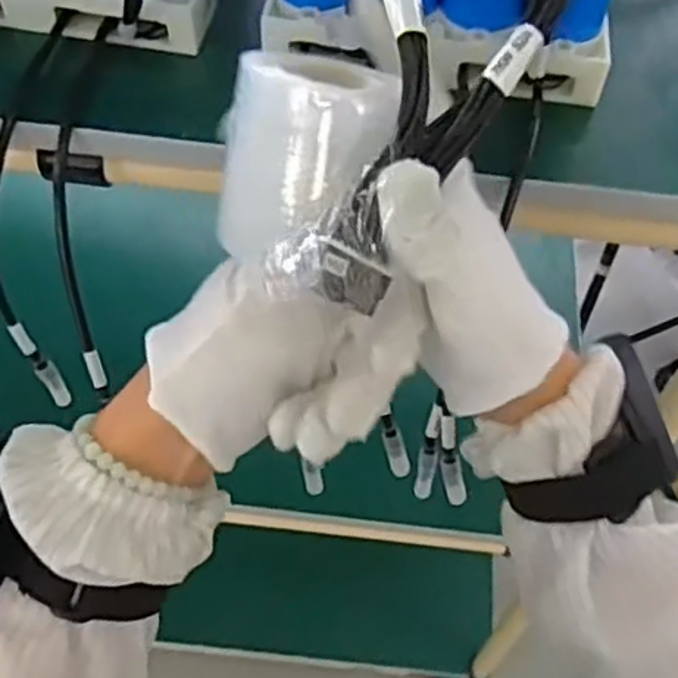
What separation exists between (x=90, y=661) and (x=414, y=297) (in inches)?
6.91

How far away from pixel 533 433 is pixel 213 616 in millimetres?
1025

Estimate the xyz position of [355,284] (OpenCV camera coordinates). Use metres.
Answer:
(0.005, -0.017, 0.262)

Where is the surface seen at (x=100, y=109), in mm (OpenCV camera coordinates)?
(-118, -114, 431)

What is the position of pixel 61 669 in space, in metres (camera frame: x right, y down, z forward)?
(-0.097, 0.116, 0.315)

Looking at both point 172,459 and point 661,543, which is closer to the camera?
point 172,459

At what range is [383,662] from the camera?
4.060 ft

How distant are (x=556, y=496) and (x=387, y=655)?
946 millimetres

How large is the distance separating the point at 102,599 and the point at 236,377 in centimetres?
9.6

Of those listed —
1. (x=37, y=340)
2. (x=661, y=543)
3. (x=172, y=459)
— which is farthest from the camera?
(x=37, y=340)

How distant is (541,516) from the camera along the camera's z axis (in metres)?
0.371

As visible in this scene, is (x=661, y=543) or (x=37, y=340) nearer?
(x=661, y=543)

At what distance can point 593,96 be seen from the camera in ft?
1.421

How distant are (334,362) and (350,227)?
8.9 centimetres

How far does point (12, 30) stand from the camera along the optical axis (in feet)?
1.510

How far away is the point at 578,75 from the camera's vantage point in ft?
1.405

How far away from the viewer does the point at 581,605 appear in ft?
1.154

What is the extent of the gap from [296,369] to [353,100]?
10.1 cm

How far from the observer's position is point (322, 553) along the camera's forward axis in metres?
1.279

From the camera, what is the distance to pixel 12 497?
0.309 meters

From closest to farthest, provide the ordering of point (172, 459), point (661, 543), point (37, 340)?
point (172, 459)
point (661, 543)
point (37, 340)

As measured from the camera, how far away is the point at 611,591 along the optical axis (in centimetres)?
35.3
